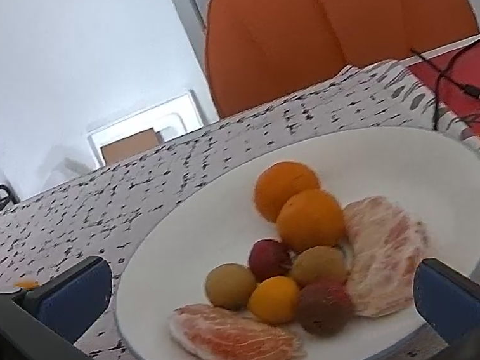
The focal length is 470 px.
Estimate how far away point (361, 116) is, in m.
0.422
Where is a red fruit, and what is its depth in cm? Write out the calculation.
Position in the image: (269, 260)
Edges: (248, 263), (290, 253)
Size in pixels = √((290 − 248)² + (263 − 253)²) = 43 px
Real size ≈ 2.3 cm
Distance = focal length × real size / size in pixels = 470 × 2.3 / 43 = 25.1 cm
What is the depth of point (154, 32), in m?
1.693
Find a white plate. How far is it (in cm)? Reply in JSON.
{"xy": [424, 171], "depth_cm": 25.4}
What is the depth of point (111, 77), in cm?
174.5
